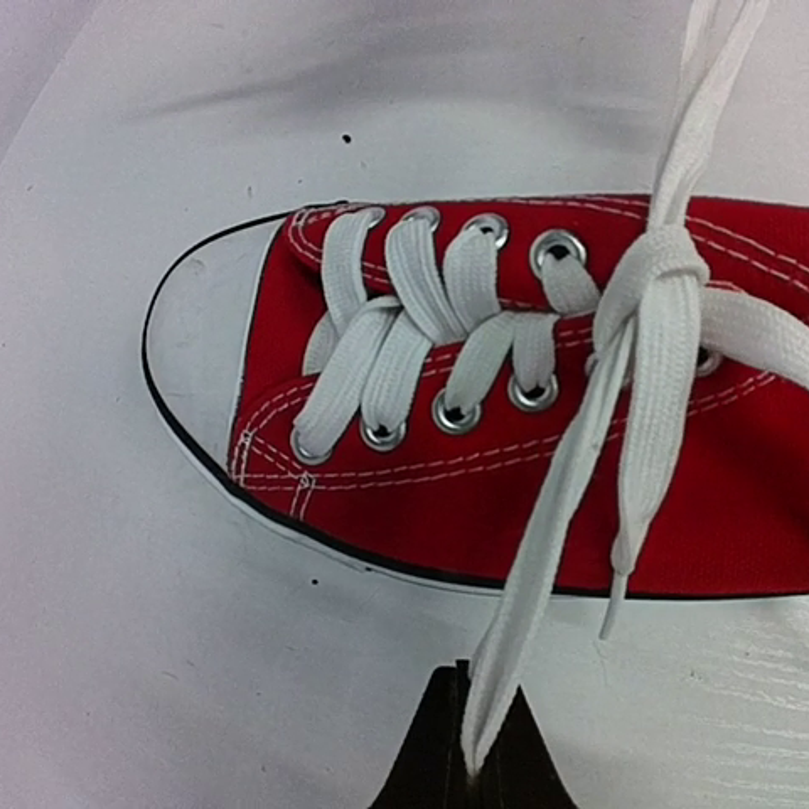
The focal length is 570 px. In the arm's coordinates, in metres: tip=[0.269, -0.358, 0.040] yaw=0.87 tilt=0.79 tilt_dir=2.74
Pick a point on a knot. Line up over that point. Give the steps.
Knot: pixel (663, 270)
Going straight down, the gripper lands at: (526, 654)
Offset right in the image ~ 0.035 m
Offset up in the image ~ 0.061 m
Image right, in the arm's axes = (cos(yaw), sin(yaw)) = (cos(0.87), sin(0.87)) = (0.645, 0.764)
Image up, in the arm's axes = (-sin(yaw), cos(yaw)) = (-0.764, 0.645)
Move = offset right * image right + offset up * image up = 0.035 * (0.645, 0.764) + 0.061 * (-0.764, 0.645) = (-0.024, 0.066) m
Goal = tip + move = (0.269, -0.358) + (-0.024, 0.066) = (0.245, -0.292) m
Length of the move = sqrt((-0.024)**2 + 0.066**2) = 0.070 m
Lined up before the move (within 0.02 m)? 0.070 >= 0.02, so no
